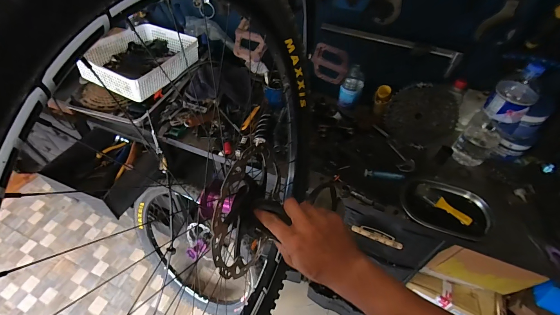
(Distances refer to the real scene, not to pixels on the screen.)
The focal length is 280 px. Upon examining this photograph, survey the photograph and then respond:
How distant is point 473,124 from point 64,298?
194.3cm

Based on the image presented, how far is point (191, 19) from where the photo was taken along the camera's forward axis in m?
0.999

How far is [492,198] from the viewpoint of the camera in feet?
2.506

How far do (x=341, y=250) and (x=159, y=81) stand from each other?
777 millimetres

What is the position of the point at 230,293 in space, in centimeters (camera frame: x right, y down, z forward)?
(-22.7, 62.2, 126.8)

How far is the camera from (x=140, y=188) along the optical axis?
1.052 m

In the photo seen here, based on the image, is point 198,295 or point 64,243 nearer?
point 198,295

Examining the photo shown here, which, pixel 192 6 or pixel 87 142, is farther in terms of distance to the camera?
pixel 87 142

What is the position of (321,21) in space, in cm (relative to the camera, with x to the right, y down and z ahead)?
(12.1, -39.7, 80.9)

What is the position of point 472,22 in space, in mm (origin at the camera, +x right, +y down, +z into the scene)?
(483, -338, 694)

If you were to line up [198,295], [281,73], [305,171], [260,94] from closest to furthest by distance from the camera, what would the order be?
[281,73] → [305,171] → [260,94] → [198,295]

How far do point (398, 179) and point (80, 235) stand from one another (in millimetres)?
1739

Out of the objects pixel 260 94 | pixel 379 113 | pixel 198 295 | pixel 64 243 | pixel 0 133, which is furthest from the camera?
pixel 64 243

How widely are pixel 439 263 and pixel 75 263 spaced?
1.722m

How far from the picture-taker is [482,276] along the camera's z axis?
0.909 m

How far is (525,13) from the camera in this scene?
0.660 m

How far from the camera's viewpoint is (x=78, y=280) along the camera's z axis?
1.408m

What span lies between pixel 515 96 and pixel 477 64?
0.140 m

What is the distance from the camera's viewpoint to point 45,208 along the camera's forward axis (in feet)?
5.556

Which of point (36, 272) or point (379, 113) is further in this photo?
point (36, 272)

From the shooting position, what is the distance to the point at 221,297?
1270mm

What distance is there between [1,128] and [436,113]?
91.8 centimetres

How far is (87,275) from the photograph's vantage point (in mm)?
1425
